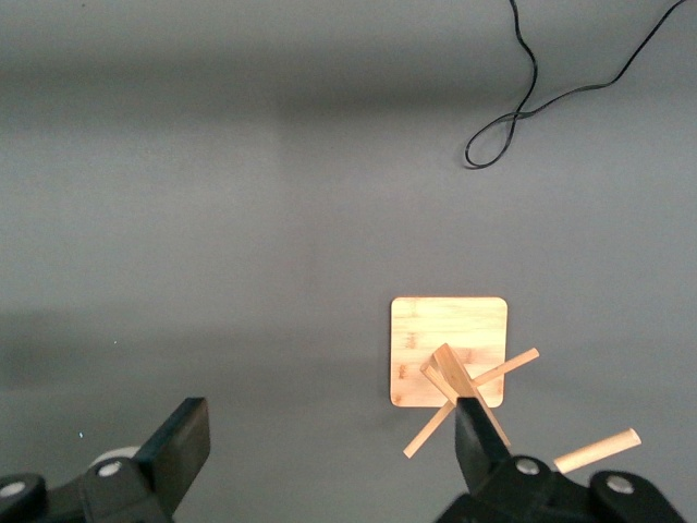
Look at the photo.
In camera coordinates, the point at (567, 144) has a depth of 557 mm.
In camera coordinates, the point at (512, 34) has a depth of 542 mm.
In camera coordinates, the point at (155, 51) has a depth of 563 mm.
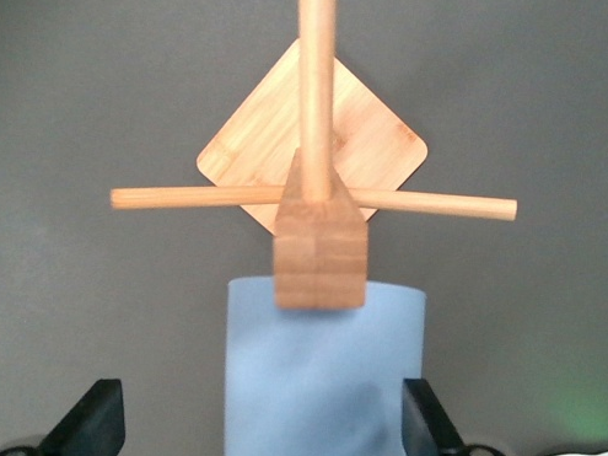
In camera coordinates, the point at (134, 323) has a depth of 492 mm.
In camera coordinates, the point at (412, 432) has a depth of 136 mm.
In camera coordinates, the point at (182, 218) has a depth of 466 mm.
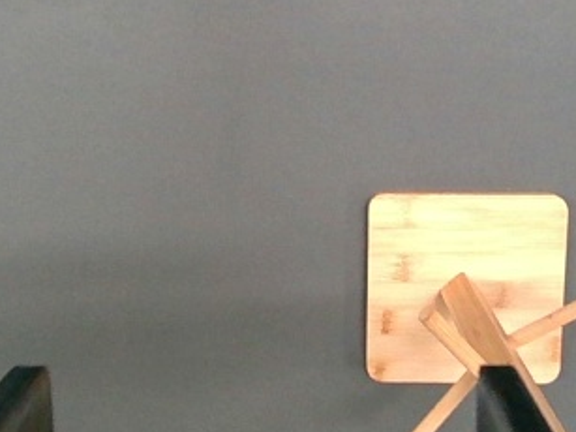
In camera coordinates, the point at (295, 301) has a depth of 620 mm.
In camera coordinates, the point at (511, 196) has a depth of 576 mm.
In camera coordinates, the point at (393, 278) has a depth of 599 mm.
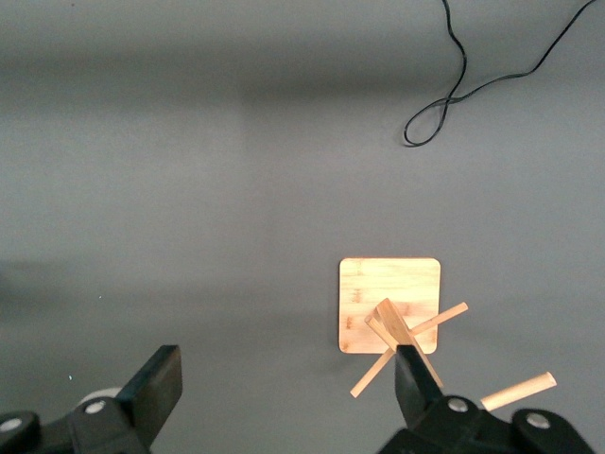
In camera coordinates, the point at (315, 38) has a depth of 551 mm.
In camera coordinates, the point at (393, 280) has a depth of 582 mm.
In camera coordinates, the point at (559, 218) has a depth of 571 mm.
